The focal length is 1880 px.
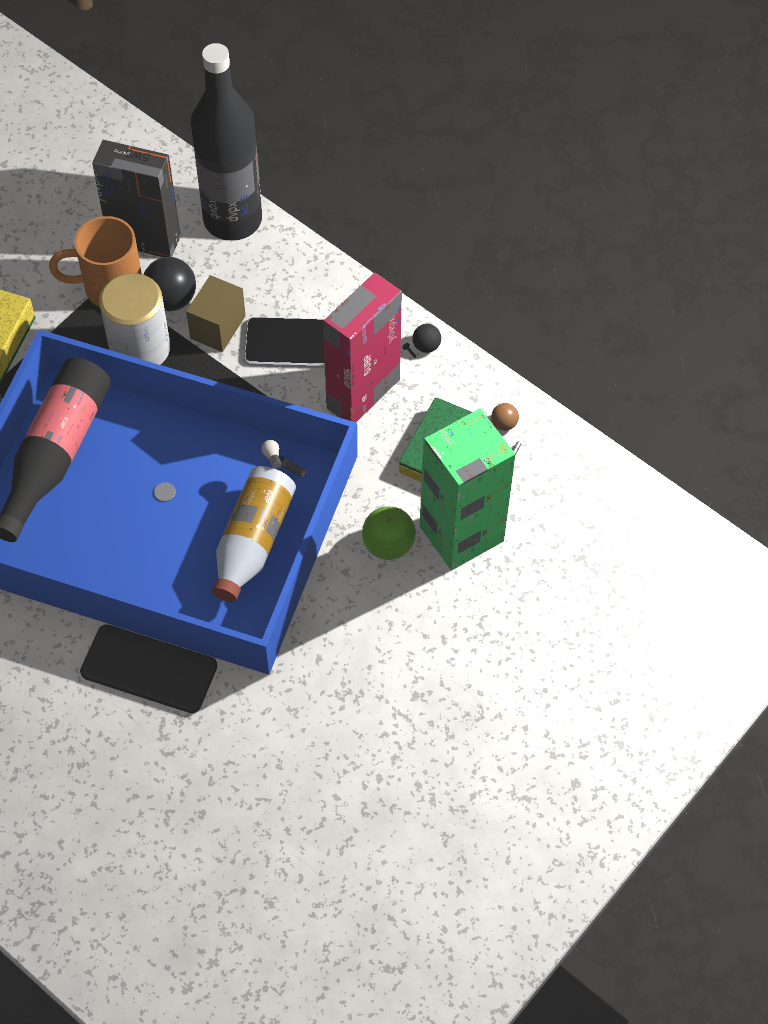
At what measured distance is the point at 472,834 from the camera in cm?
200.7

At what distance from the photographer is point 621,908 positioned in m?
2.642

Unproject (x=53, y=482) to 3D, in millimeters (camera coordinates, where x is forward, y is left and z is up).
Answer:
(2128, 375, 33)

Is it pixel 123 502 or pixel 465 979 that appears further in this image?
pixel 123 502

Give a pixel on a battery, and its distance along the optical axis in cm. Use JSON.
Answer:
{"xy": [292, 466], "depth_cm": 220.8}

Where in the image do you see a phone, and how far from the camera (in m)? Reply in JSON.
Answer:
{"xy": [149, 668], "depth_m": 2.089}

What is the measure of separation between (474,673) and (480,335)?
3.667ft

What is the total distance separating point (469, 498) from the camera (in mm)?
2027

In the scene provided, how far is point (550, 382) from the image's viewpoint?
3065 millimetres

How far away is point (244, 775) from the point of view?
2.038 meters

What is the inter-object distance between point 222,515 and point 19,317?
1.182ft

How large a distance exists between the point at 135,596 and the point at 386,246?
1226 mm

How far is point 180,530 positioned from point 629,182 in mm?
1406

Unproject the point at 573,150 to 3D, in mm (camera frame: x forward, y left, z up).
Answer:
(3299, -333, 636)

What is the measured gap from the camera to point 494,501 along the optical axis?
2.071m

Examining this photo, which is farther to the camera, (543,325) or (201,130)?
(543,325)

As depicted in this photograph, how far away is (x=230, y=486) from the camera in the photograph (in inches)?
86.88

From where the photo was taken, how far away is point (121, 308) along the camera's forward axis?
7.212 ft

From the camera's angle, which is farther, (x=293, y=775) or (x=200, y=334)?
(x=200, y=334)
